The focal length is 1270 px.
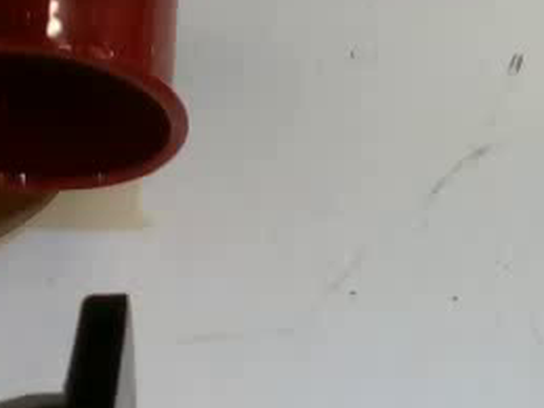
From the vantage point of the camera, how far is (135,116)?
1.396ft

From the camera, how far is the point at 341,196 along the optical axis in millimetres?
482

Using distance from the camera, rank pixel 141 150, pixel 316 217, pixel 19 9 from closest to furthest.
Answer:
pixel 19 9
pixel 141 150
pixel 316 217

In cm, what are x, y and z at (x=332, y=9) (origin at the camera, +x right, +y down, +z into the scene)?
(2.5, -7.8, 50.8)

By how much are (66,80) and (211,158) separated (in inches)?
2.66

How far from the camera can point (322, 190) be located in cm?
48.2

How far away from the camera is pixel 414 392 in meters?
0.459

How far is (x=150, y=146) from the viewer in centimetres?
41.8

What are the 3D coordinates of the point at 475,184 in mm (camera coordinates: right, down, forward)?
(76, -8, 485)

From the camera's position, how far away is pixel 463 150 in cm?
48.9

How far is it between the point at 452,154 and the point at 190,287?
11.2 cm

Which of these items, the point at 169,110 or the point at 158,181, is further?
the point at 158,181

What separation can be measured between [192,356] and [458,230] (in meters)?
0.109

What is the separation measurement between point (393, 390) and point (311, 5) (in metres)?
0.155

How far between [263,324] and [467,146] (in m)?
0.104

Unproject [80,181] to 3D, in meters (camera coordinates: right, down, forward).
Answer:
(-0.066, -0.007, 0.436)

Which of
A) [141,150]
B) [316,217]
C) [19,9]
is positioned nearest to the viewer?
[19,9]

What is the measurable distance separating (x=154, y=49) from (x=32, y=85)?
0.266 feet

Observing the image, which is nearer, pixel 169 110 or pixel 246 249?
pixel 169 110

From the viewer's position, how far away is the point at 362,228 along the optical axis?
0.478 metres

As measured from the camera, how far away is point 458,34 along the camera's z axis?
50.5 cm

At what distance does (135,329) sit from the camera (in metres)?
0.463
